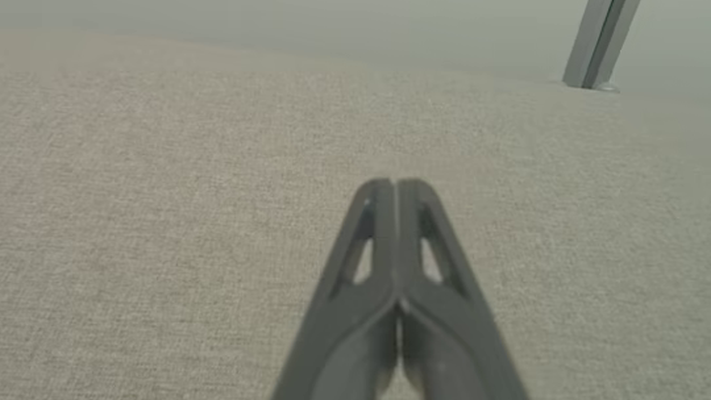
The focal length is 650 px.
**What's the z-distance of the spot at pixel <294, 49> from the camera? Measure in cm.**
78.0

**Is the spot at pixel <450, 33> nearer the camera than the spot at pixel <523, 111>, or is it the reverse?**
spot at pixel <523, 111>

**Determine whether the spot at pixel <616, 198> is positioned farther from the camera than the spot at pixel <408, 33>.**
no

